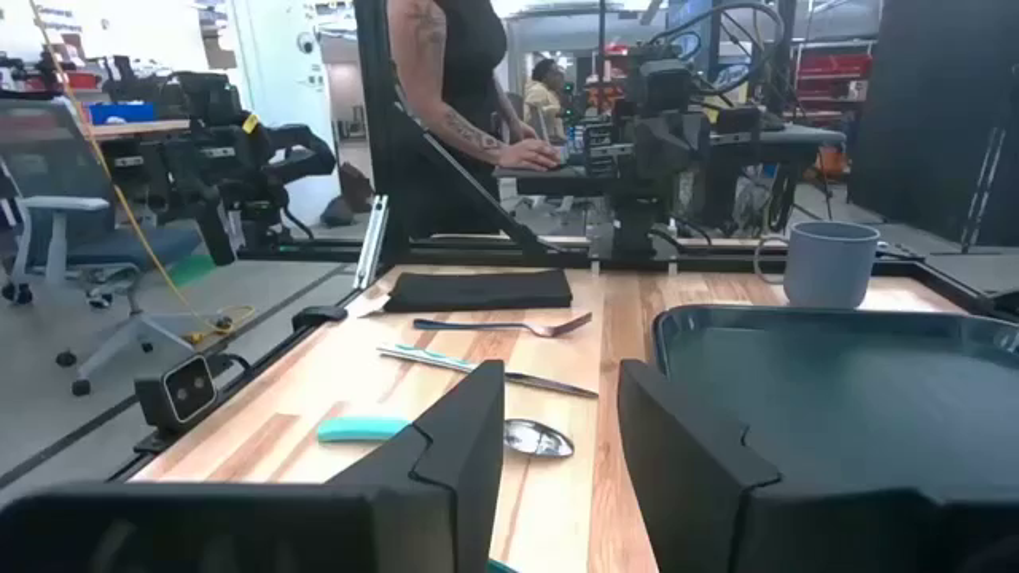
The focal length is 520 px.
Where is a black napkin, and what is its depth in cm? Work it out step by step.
Position in the image: (425, 293)
Edges: (390, 293), (568, 288)
Size in pixels = sqrt((568 - 390)^2 + (293 - 288)^2) = 178 px
True size: about 22.4 cm
Distance = focal length * true size / size in pixels = 520 * 22.4 / 178 = 65.4 cm
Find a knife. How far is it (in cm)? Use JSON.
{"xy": [402, 350], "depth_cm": 50.9}
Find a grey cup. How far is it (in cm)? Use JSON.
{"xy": [833, 247], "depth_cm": 54.8}
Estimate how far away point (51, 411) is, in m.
1.931
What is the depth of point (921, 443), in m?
0.368
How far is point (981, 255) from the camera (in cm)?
337.7
